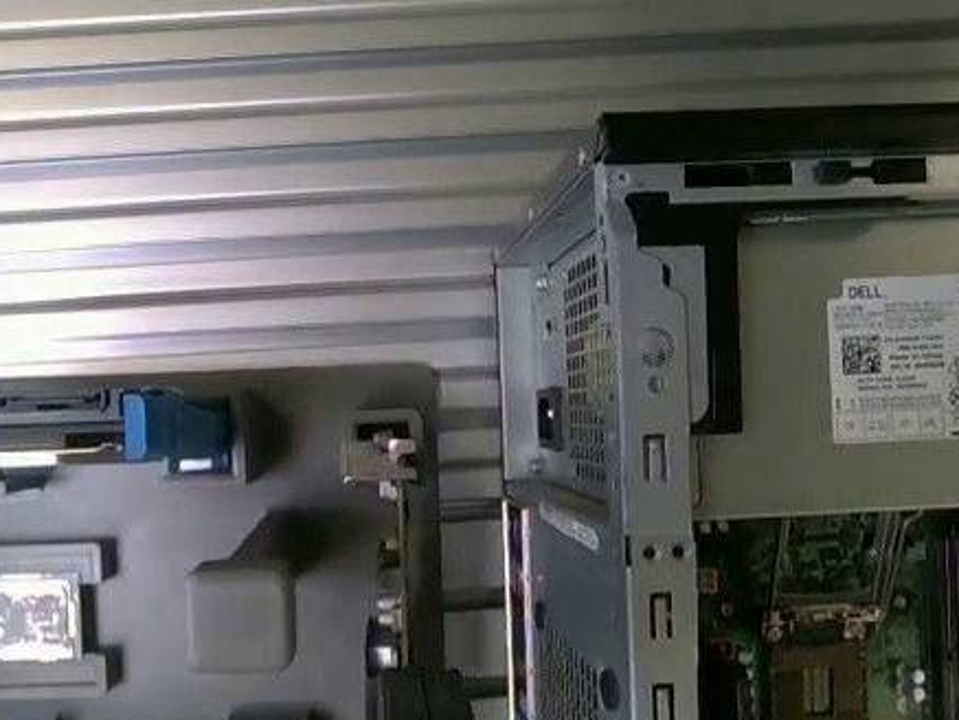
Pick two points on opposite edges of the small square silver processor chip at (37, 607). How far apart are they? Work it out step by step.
Physical span ≈ 3.6 cm
Opposite edges: (37, 576), (37, 661)
Apparent span = 661 - 576 = 85 px
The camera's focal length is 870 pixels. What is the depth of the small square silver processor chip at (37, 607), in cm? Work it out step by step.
Depth = focal length * physical span / apparent span = 870 * 3.6 / 85 = 36.8 cm
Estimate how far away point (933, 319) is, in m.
0.22
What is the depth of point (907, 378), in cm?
22.3
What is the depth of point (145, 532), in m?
0.37
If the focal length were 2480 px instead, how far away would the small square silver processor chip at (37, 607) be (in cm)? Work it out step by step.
Depth = focal length * physical span / apparent span = 2480 * 3.6 / 85 = 105.0 cm
